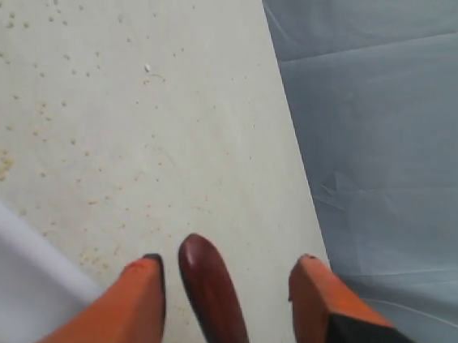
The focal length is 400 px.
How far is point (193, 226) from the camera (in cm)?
22.2
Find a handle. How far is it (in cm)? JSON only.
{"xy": [214, 301], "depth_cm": 10.2}
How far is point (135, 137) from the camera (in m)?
0.17
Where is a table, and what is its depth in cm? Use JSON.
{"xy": [133, 122], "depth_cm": 17.4}
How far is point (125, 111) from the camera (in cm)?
16.9
